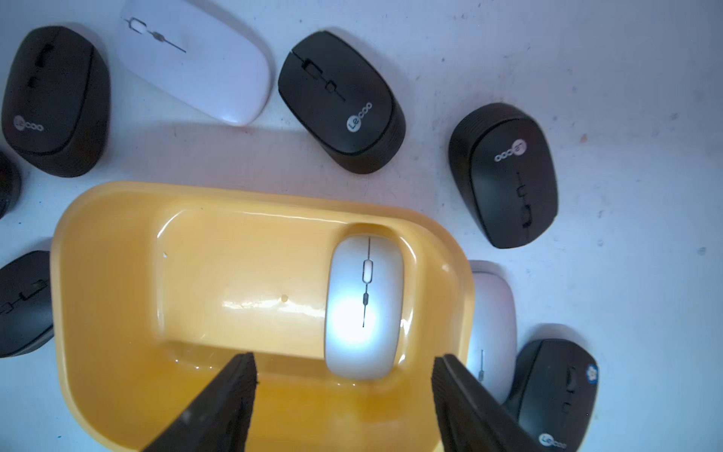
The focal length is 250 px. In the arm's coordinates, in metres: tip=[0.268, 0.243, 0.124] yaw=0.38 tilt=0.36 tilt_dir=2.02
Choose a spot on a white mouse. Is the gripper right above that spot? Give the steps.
White mouse: pixel (362, 325)
Going straight down, the gripper lands at: (355, 286)
Error right in the picture ≈ 0.006 m
Error up in the picture ≈ -0.028 m
Picture right, in the arm's axes = (cos(yaw), sin(yaw)) = (cos(0.38), sin(0.38)) = (0.929, 0.371)
Picture up, in the arm's axes = (-sin(yaw), cos(yaw)) = (-0.371, 0.929)
Move = error right × picture right + error up × picture up = 0.006 × (0.929, 0.371) + (-0.028) × (-0.371, 0.929) = (0.016, -0.024) m
Goal = tip + move = (0.268, 0.243) + (0.016, -0.024) = (0.284, 0.219) m
Length of the move = √(0.016² + (-0.024)²) = 0.029 m
Lined up (within 0.02 m)? 0.029 ≥ 0.02, so no
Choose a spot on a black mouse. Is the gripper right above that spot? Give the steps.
Black mouse: pixel (335, 91)
Going straight down, the gripper lands at: (355, 286)
Error right in the picture ≈ -0.014 m
Error up in the picture ≈ 0.124 m
Picture right, in the arm's axes = (cos(yaw), sin(yaw)) = (cos(0.38), sin(0.38)) = (0.929, 0.371)
Picture up, in the arm's axes = (-sin(yaw), cos(yaw)) = (-0.371, 0.929)
Move = error right × picture right + error up × picture up = -0.014 × (0.929, 0.371) + 0.124 × (-0.371, 0.929) = (-0.059, 0.110) m
Goal = tip + move = (0.268, 0.243) + (-0.059, 0.110) = (0.209, 0.353) m
Length of the move = √((-0.059)² + 0.110²) = 0.125 m
Lined up (within 0.02 m)? 0.125 ≥ 0.02, so no
